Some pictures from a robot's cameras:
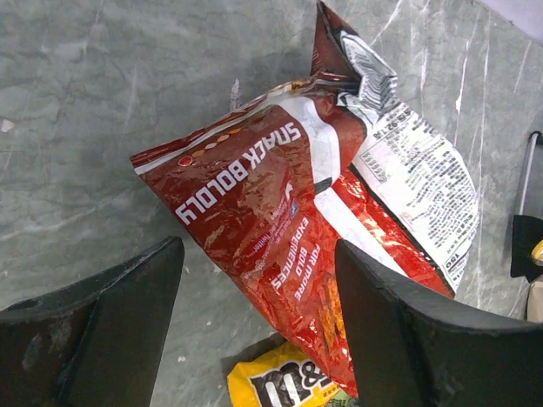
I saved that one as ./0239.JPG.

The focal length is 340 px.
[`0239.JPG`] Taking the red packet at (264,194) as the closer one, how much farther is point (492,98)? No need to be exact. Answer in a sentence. Depth difference is 18cm.
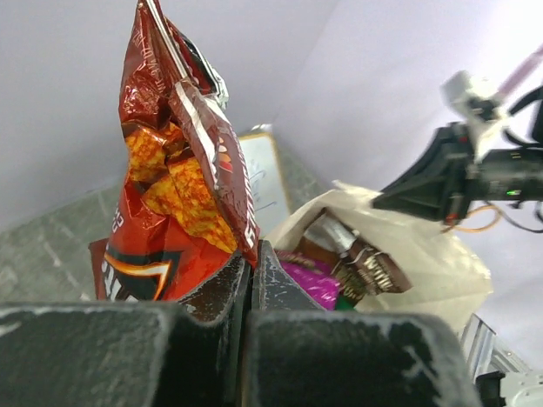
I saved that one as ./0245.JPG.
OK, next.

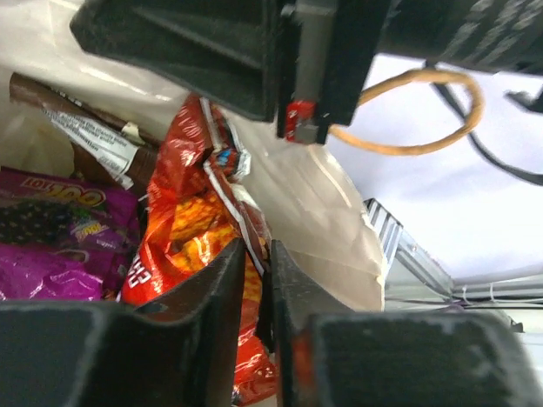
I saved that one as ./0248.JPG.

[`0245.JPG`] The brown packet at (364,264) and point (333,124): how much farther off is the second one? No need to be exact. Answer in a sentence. It's 36cm farther away.
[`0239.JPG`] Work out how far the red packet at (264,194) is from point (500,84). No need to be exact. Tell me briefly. Looks like 32cm.
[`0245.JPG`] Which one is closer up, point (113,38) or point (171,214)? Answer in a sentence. Point (171,214) is nearer.
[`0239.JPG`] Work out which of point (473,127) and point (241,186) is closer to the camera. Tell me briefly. Going with point (241,186).
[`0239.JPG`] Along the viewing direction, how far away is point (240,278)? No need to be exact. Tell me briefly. 15cm, roughly.
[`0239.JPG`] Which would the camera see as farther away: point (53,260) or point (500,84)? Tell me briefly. point (500,84)
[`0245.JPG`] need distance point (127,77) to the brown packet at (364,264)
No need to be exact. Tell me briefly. 43cm or so.
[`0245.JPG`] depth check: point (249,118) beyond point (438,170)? yes
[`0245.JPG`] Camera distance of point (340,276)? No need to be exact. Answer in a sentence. It's roughly 62cm from the lens.
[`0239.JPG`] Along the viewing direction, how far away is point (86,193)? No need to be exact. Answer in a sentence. Point (86,193) sits about 15cm away.
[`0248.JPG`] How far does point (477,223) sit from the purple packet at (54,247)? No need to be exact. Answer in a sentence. It comes to 64cm.
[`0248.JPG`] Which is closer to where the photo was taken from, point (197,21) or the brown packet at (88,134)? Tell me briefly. Should be point (197,21).
